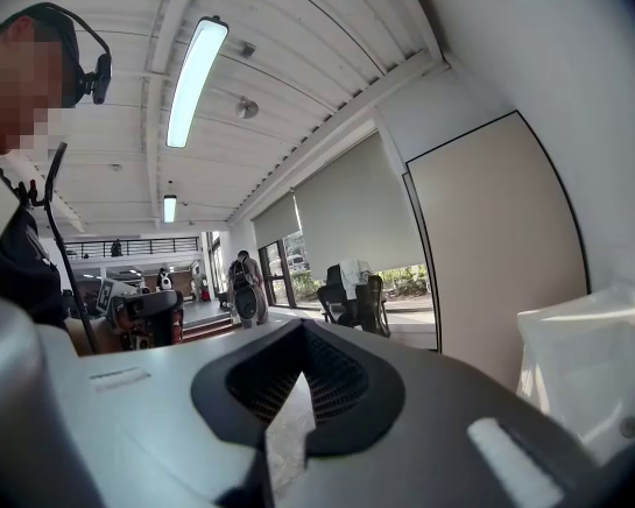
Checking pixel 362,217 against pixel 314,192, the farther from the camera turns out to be pixel 314,192.
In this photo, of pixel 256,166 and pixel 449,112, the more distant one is pixel 256,166.
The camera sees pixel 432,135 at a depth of 1.25 meters.
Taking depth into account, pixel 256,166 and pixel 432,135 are 2.52 meters apart.
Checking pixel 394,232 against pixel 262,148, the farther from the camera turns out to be pixel 262,148.
